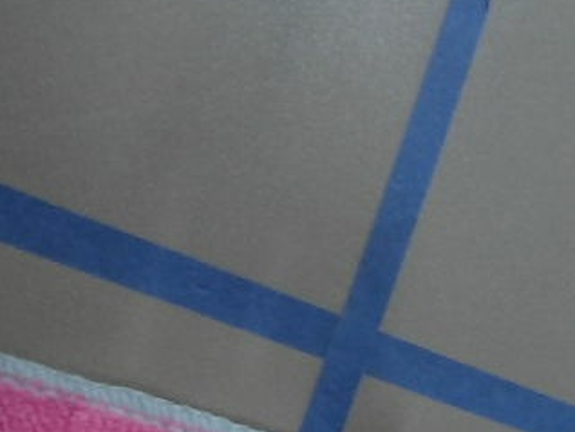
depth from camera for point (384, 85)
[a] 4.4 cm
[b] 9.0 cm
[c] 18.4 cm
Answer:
c
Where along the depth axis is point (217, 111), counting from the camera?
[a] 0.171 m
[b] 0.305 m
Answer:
a
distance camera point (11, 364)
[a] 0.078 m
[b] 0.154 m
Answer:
b
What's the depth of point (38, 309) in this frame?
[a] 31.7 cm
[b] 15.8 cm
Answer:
b
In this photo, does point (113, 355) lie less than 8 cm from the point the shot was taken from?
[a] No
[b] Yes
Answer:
a
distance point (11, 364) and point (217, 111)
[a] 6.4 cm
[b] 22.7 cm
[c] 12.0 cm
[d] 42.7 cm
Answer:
a
